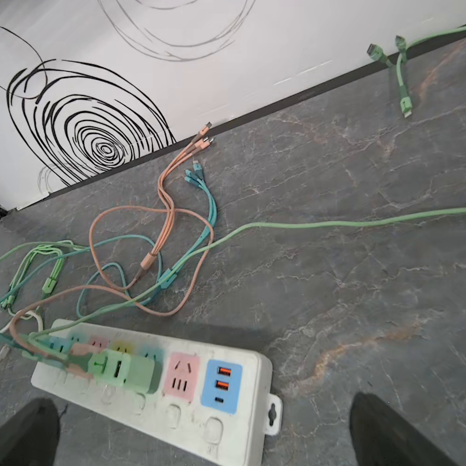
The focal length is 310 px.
1. By how much should the gripper move forward to bring its tips level with the larger white strip at (x=167, y=390)? (in cm) Number only.
12.9
2. Say whether the arm needs to shift left or right to align with the larger white strip at (x=167, y=390).
left
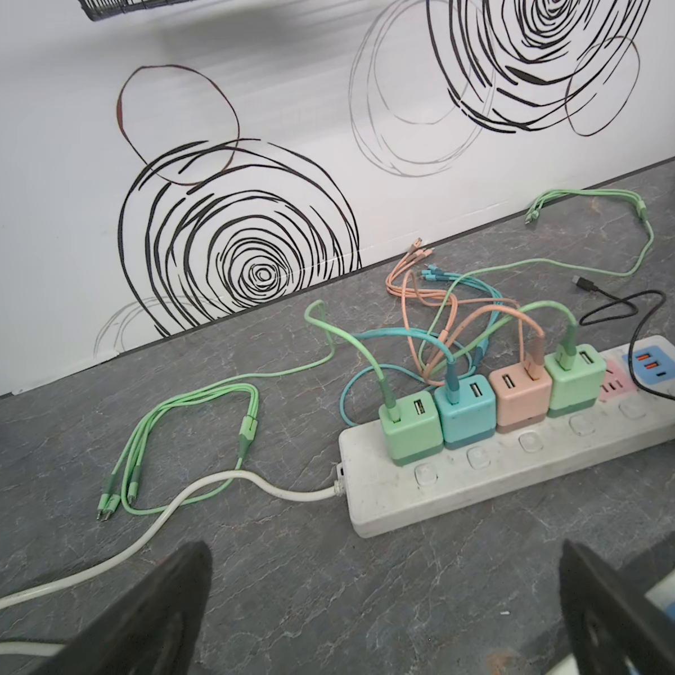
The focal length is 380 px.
3. By how much should the gripper move forward to bring its tips level with the longer power strip at (x=490, y=485)? (in cm) Number only.
14.1
4. Say whether the arm needs to shift left or right to align with the longer power strip at (x=490, y=485).
right
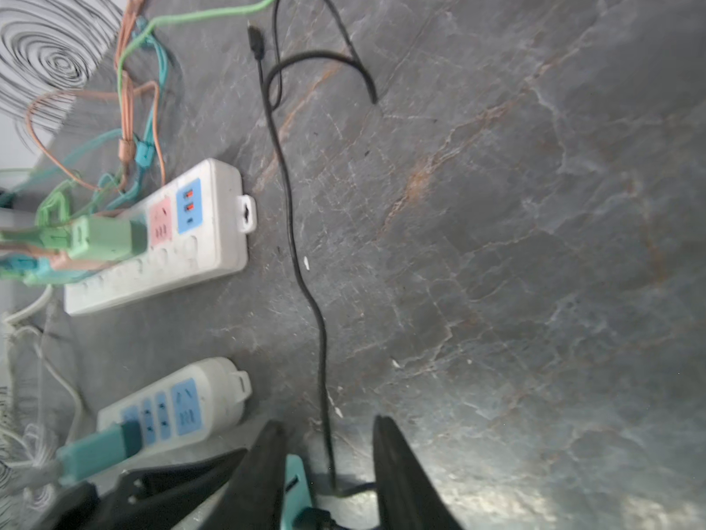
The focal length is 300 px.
5. By how much should the gripper move forward to bring its tips level with the plug at (x=294, y=482)? (in cm) Number only.
4.4
6. Say whether the arm needs to shift left or right to align with the smaller white strip at (x=208, y=399).
left
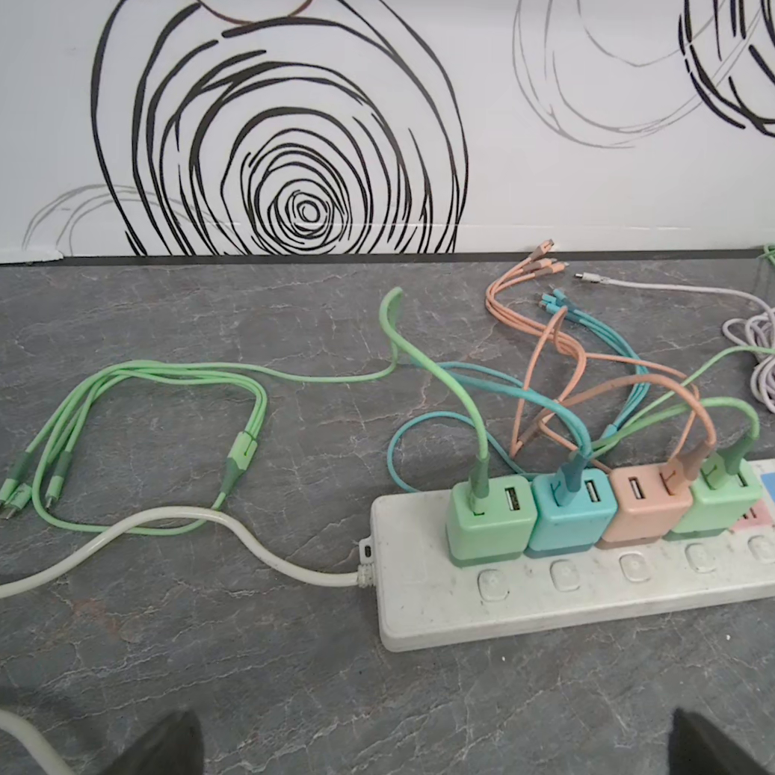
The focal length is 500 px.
7. By how much should the gripper move forward to bring its tips level with the long power strip at (x=616, y=597)? (in cm) Number only.
14.7
8. Say whether the arm needs to shift left or right to align with the long power strip at (x=616, y=597).
right
